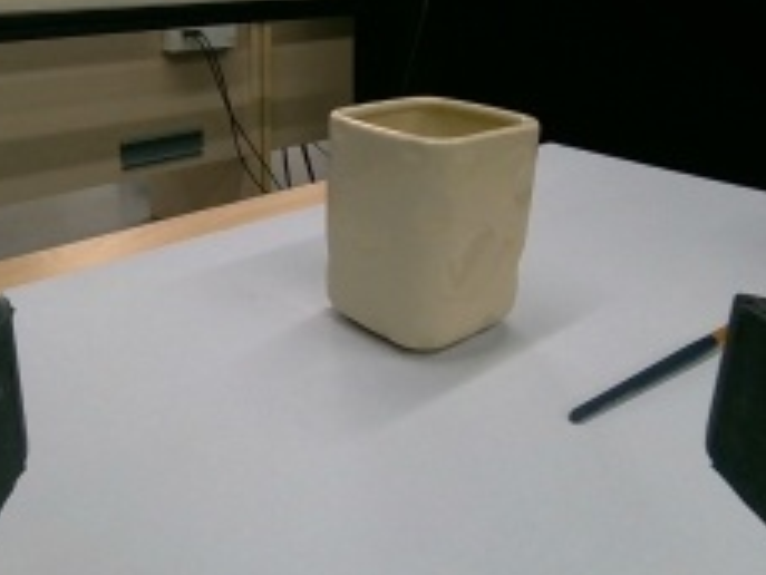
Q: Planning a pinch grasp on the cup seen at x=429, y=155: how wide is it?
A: Around 96 mm
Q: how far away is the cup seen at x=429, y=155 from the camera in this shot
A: Around 306 mm
